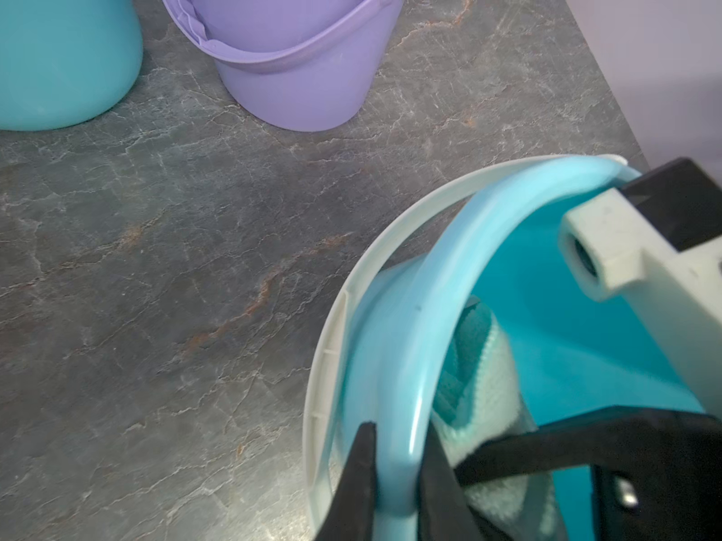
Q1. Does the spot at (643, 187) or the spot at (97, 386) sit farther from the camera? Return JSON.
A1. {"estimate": "spot at (97, 386)"}

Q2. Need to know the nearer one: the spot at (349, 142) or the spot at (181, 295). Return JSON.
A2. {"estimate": "spot at (181, 295)"}

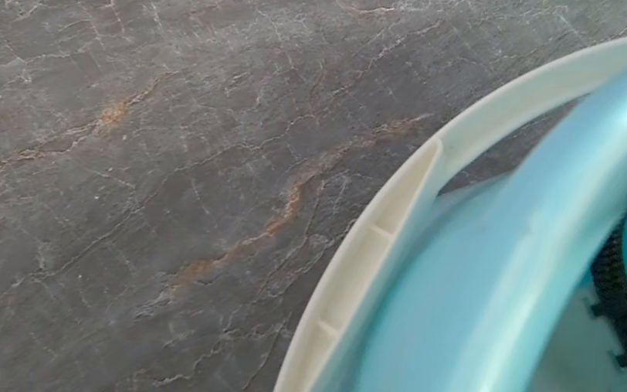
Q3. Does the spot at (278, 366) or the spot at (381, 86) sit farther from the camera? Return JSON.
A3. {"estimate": "spot at (381, 86)"}

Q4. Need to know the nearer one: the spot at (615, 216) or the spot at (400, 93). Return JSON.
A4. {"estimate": "spot at (615, 216)"}

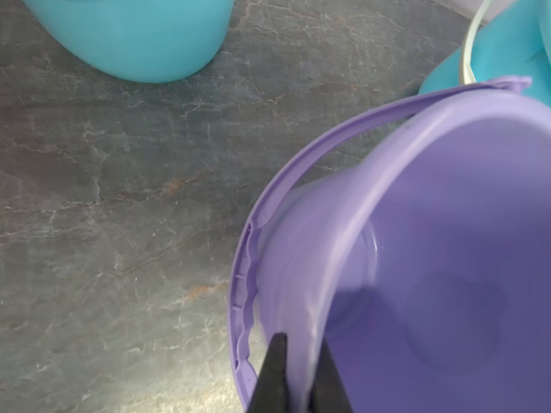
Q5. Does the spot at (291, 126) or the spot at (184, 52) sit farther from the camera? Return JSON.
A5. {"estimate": "spot at (291, 126)"}

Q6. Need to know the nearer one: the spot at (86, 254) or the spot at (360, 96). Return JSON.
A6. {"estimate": "spot at (86, 254)"}

